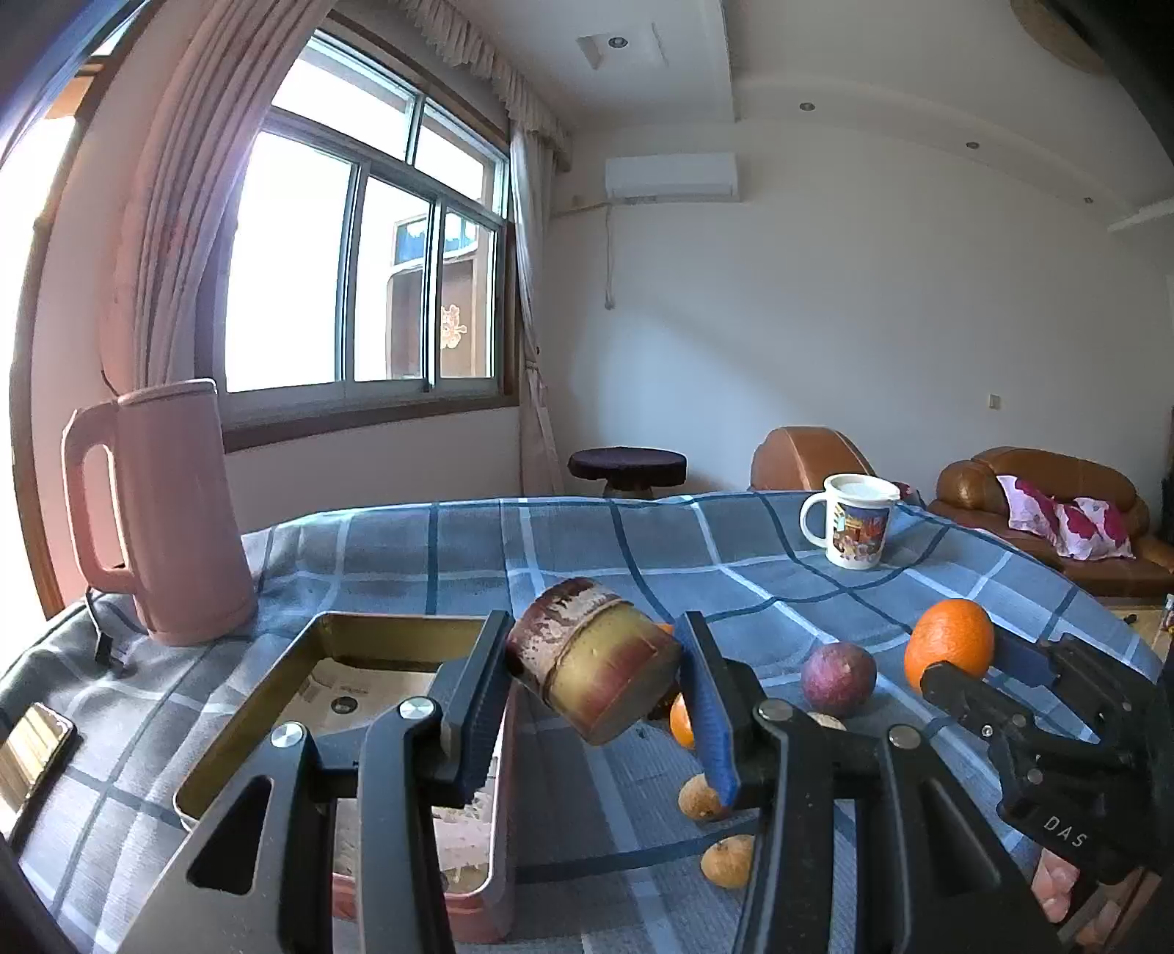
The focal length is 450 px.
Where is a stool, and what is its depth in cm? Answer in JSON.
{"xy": [629, 472], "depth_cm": 221.7}
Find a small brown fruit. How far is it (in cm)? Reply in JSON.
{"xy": [698, 800], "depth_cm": 17.2}
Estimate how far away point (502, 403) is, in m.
2.375
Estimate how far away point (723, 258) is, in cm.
227.0
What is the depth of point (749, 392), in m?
2.443
